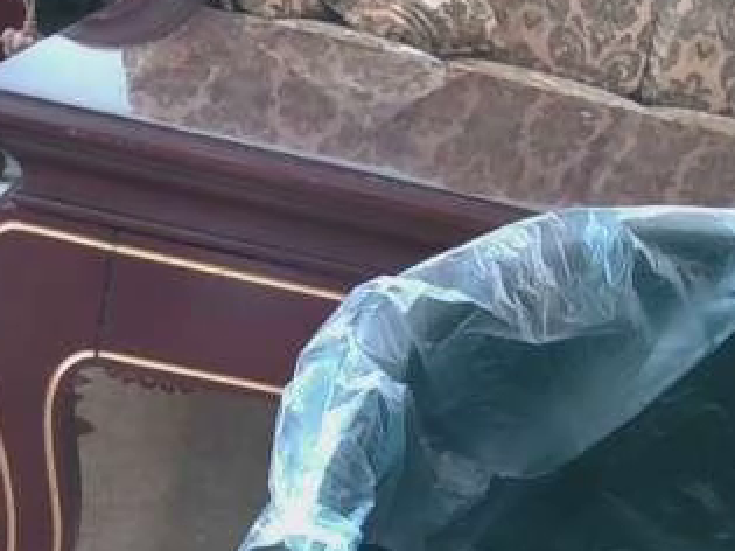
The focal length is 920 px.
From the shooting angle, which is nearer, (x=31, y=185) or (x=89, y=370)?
(x=31, y=185)

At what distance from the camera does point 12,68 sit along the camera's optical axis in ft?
2.20

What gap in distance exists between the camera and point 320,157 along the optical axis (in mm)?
654

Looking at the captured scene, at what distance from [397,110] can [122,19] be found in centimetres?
36.1

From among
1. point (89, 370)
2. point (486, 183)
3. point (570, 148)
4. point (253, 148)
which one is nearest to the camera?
point (253, 148)

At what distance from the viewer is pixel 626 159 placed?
98.4 cm

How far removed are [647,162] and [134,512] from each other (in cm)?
67.9

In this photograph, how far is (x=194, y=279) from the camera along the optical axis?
2.270 ft

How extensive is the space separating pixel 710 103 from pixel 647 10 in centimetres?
28.4

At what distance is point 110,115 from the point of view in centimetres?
62.8

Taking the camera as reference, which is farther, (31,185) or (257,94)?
(257,94)

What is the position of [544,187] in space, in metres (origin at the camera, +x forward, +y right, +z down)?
(0.749, 0.137, -0.067)

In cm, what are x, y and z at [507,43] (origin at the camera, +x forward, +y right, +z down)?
(237.4, 33.8, -56.9)

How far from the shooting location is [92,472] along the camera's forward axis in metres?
1.08

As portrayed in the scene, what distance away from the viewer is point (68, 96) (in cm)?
63.7

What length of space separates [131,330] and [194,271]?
2.84 inches

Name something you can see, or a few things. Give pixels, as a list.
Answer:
- trash bin (687, 482)

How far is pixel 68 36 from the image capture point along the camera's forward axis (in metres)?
0.86
